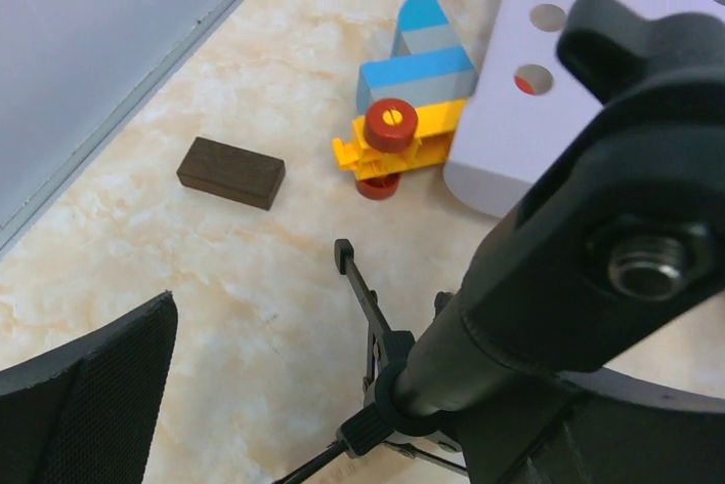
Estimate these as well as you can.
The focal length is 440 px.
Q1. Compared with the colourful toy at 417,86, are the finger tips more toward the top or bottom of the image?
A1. Bottom

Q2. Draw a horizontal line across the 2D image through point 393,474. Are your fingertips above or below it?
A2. Above

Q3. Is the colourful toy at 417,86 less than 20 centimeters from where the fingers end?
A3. Yes

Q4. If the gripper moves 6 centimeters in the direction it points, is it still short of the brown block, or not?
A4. Yes

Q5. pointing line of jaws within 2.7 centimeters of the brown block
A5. No

